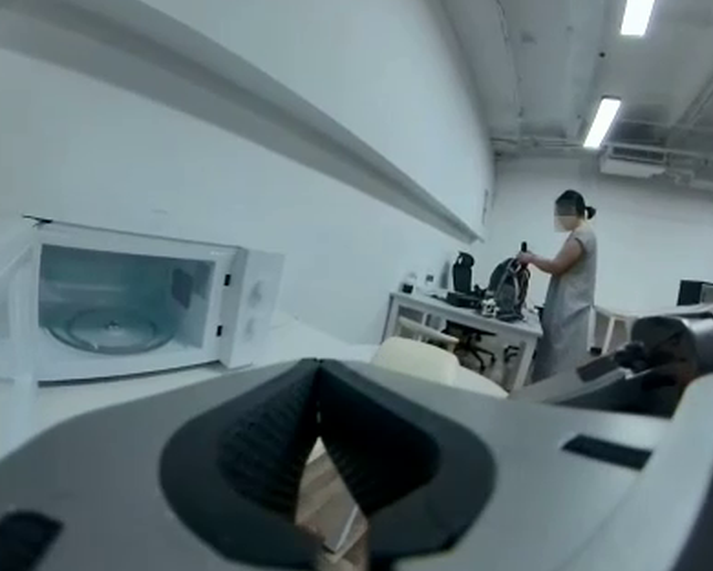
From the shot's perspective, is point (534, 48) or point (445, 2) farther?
point (534, 48)

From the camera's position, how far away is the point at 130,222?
1.831 feet

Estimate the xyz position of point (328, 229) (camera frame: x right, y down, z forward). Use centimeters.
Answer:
(-12.8, -25.3, 124.0)

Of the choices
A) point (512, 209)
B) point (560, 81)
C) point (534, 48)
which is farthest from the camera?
point (512, 209)

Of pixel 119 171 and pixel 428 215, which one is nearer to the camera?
pixel 119 171

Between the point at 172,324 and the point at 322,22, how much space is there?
1034 mm

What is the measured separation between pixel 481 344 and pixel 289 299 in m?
3.026

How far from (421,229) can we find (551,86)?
2.501 metres

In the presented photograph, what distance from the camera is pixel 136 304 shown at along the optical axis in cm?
56.4

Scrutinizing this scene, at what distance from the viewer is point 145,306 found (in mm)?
581

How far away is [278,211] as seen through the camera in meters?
0.965

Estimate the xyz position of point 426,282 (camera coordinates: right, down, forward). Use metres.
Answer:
(0.681, -0.016, 2.684)

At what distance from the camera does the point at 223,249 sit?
0.472 metres

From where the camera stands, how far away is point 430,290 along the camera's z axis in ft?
7.824

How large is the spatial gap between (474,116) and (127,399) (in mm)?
3577

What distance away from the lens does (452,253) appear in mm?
3358

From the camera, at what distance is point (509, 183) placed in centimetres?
447.2

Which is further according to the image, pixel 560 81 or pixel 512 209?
pixel 512 209

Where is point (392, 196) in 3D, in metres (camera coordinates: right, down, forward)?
(0.235, -0.556, 1.688)

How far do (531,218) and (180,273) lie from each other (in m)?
5.206

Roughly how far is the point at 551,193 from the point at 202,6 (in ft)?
17.510

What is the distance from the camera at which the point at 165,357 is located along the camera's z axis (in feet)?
1.439

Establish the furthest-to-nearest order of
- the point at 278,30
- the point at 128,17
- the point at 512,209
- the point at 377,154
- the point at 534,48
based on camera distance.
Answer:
the point at 512,209
the point at 534,48
the point at 377,154
the point at 278,30
the point at 128,17
